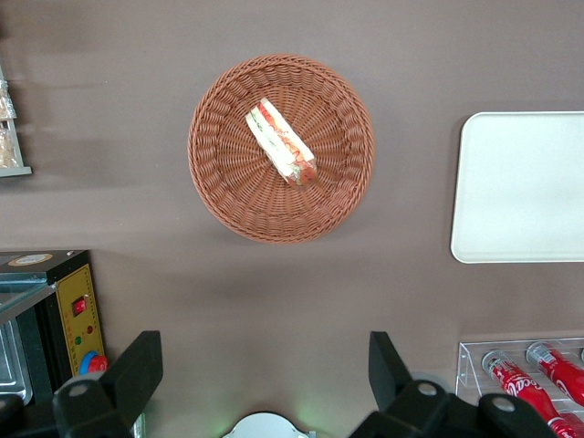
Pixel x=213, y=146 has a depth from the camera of 58.9 centimetres.
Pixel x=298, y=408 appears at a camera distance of 72.6 centimetres.
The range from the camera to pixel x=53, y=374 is 55.1 centimetres.
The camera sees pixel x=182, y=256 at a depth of 65.1 centimetres.
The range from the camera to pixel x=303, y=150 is 49.6 centimetres.
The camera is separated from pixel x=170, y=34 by 56.6 centimetres.
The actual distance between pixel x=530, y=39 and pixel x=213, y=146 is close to 54.2 centimetres.
